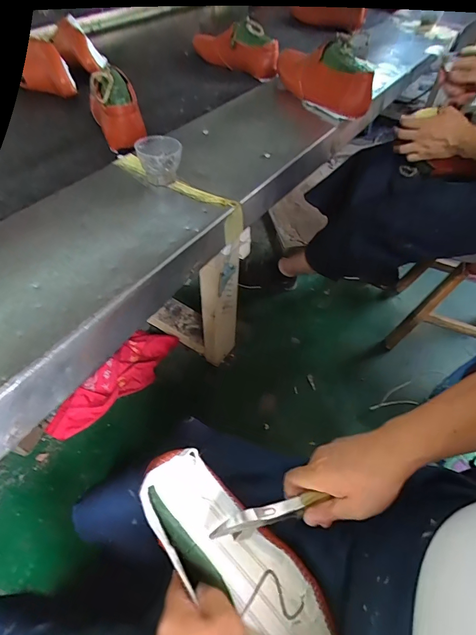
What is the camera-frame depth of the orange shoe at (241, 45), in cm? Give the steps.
Edges: (193, 38), (277, 67)
Actual span across the view ≈ 21.9 cm
Span in pixels = sqrt((277 - 193)^2 + (67 - 38)^2) = 89 px
Focal length ≈ 370 px
Distance = focal length * actual span / span in pixels = 370 * 21.9 / 89 = 91.0 cm
